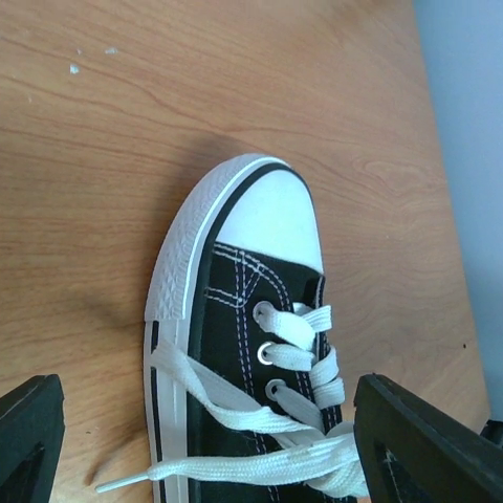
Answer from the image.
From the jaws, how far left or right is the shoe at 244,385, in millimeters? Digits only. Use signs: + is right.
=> +14
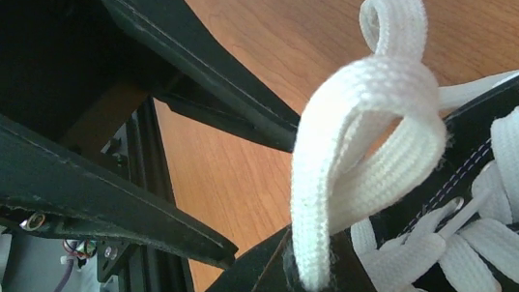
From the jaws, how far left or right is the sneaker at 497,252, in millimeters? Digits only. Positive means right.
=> +45
